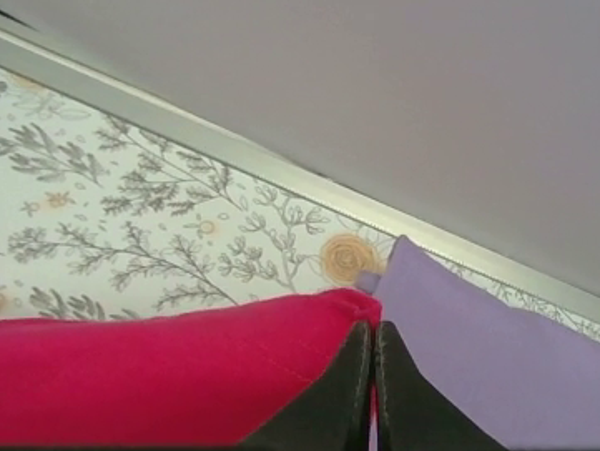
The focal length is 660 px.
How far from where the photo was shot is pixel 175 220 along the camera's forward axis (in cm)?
44.3

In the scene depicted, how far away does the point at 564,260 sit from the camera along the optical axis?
1.495ft

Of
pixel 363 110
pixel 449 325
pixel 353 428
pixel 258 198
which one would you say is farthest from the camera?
pixel 258 198

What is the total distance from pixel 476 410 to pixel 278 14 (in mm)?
252

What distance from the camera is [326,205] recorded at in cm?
46.7

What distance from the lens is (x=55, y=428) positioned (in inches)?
9.01

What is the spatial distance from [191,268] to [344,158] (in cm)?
13.3

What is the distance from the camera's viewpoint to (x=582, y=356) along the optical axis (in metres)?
0.369

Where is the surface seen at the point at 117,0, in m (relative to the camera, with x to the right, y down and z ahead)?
(-0.117, -0.145, 0.446)

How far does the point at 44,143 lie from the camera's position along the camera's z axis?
1.510ft

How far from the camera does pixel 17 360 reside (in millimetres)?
238

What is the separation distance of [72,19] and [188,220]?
0.563 feet

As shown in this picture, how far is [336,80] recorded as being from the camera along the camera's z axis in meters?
0.414

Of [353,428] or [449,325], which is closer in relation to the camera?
[353,428]

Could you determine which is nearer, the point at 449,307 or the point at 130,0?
the point at 449,307

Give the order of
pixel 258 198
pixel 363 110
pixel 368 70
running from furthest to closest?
pixel 258 198
pixel 363 110
pixel 368 70

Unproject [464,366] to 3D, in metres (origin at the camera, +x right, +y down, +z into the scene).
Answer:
(0.091, 0.078, 0.350)

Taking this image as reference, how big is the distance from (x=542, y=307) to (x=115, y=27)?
35.3cm

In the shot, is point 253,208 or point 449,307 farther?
point 253,208

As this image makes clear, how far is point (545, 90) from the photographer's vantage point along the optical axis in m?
0.346

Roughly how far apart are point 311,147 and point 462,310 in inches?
6.87

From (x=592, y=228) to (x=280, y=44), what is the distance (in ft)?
0.775

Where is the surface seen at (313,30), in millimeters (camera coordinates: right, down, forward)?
(9, -114, 389)
